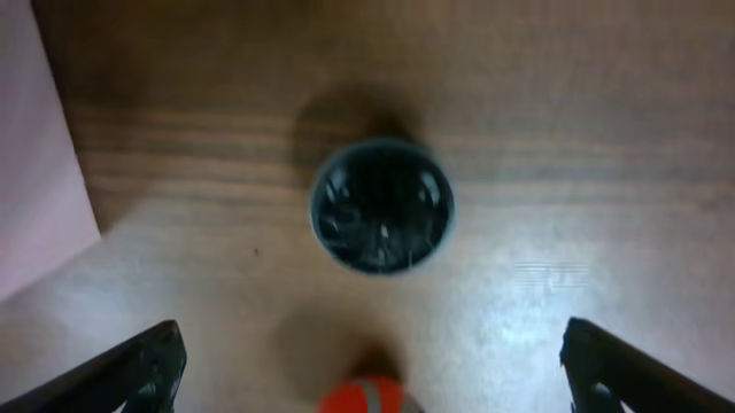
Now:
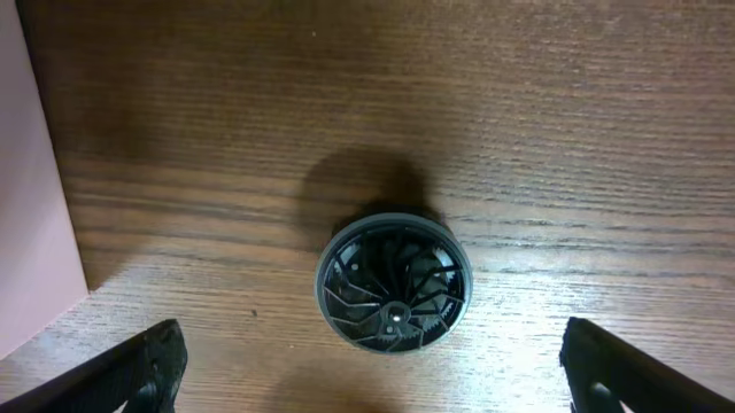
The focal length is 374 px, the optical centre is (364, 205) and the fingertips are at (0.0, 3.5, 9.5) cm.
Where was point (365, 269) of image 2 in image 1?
[355, 195]
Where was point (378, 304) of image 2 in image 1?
[369, 225]
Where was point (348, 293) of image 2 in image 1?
[340, 218]
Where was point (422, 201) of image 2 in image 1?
[407, 133]
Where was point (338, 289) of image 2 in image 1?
[331, 215]
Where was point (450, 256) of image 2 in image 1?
[434, 178]
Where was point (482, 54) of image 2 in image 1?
out of view
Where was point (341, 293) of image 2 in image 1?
[334, 218]
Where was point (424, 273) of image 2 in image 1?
[409, 196]
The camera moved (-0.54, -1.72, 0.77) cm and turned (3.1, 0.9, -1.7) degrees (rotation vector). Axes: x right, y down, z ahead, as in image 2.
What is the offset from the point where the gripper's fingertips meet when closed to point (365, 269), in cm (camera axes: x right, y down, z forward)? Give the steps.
In image 1: (355, 195)
Lens distortion: small
Without the rotation = (355, 195) rotated by (-3.1, -0.9, 1.7) degrees = (349, 215)
Disparity in y = 215 - 269 = -54 px
Pixels from centre = 215 - 205 = 10 px
Depth = (focal length * move down - pixels from centre * move ahead) / disparity = (374 * (-1.72) - 10 * 0.77) / (-54) = (-643.28 - 7.7) / (-54) = -650.98 / (-54) = 12.1 cm
Right of the camera = (x - centre x) * depth / focal length = (365 - 364) * 12.1 / 374 = 0.0 cm
Down from the camera = (y - centre y) * depth / focal length = (269 - 205) * 12.1 / 374 = 2.1 cm
Offset = (right, down, depth) - fingertips = (0.0, 2.1, 12.1) - (0.0, 3.5, 9.5) = (0.0, -1.4, 2.6) cm
Between the fingers? no
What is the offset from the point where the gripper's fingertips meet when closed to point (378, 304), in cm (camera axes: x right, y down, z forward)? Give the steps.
In image 1: (369, 225)
Lens distortion: small
Without the rotation = (369, 225) rotated by (-3.1, -0.9, 1.7) degrees = (362, 245)
Disparity in y = 245 - 304 = -59 px
Pixels from centre = 245 - 205 = 40 px
Depth = (focal length * move down - pixels from centre * move ahead) / disparity = (374 * (-1.72) - 40 * 0.77) / (-59) = (-643.28 - 30.8) / (-59) = -674.08 / (-59) = 11.4 cm
Right of the camera = (x - centre x) * depth / focal length = (378 - 364) * 11.4 / 374 = 0.4 cm
Down from the camera = (y - centre y) * depth / focal length = (304 - 205) * 11.4 / 374 = 3.0 cm
Offset = (right, down, depth) - fingertips = (0.4, 3.0, 11.4) - (0.0, 3.5, 9.5) = (0.4, -0.5, 1.9) cm
Between the fingers? no
